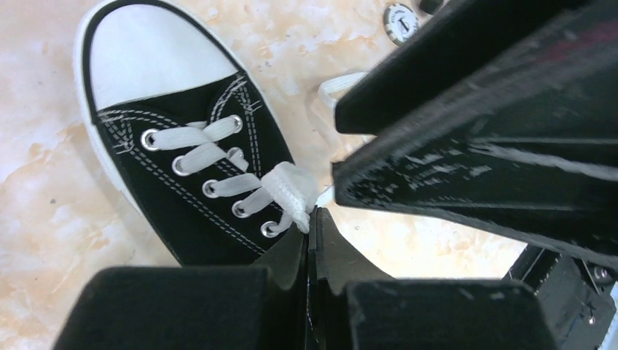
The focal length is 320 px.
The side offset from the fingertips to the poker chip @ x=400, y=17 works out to 3 inches right.
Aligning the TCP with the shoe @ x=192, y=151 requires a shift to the left.
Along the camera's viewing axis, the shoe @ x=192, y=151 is 6 inches out.
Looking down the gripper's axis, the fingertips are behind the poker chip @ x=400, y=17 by 8 inches.
